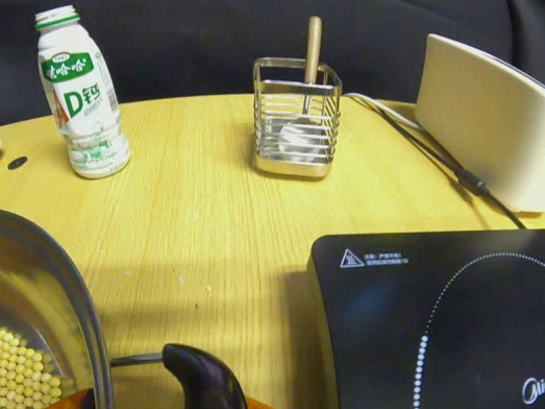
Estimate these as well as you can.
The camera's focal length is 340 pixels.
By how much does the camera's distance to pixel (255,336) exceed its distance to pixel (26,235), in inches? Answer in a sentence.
Compared with pixel (26,235), pixel (255,336) is farther from the lens by 2 in.
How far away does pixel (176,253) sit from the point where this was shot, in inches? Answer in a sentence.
The estimated depth of pixel (176,253) from the camera is 9 in.
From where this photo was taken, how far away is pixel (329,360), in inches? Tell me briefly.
The depth at pixel (329,360) is 5 in.
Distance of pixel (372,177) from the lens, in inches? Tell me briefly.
By my estimate, pixel (372,177) is 13 in from the camera.
